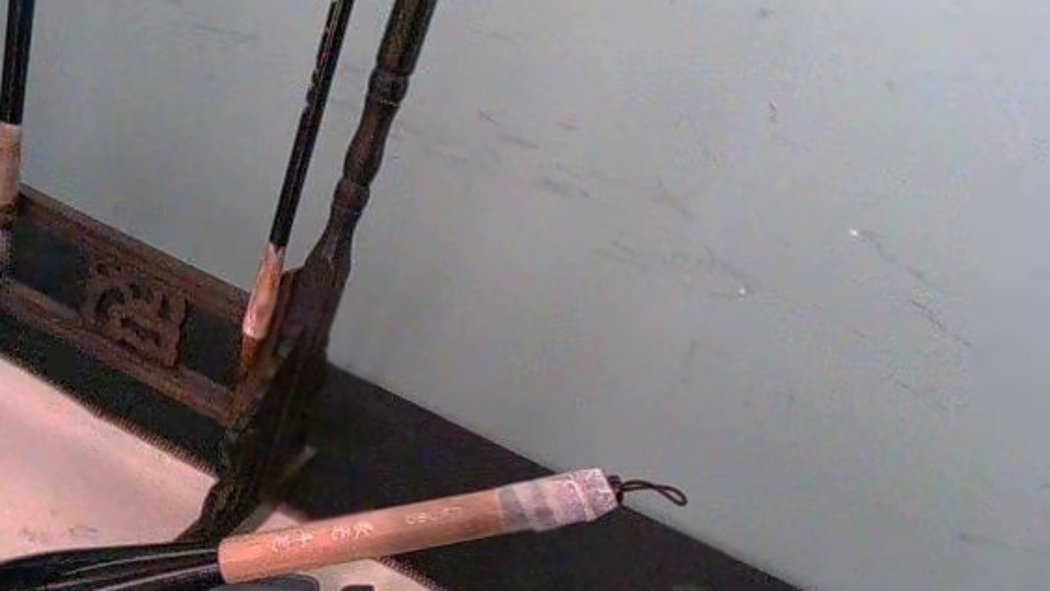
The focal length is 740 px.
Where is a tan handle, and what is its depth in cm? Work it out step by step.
Position in the image: (551, 502)
Opposite edges: (219, 562), (611, 491)
Span in pixels = sqrt((611 - 219)**2 + (562 - 491)**2) = 398 px
Real span ~ 11.3 cm
Distance = focal length * real span / span in pixels = 740 * 11.3 / 398 = 21.0 cm
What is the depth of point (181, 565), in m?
0.21
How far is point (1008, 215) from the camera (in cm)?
36.0
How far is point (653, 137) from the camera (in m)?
0.39
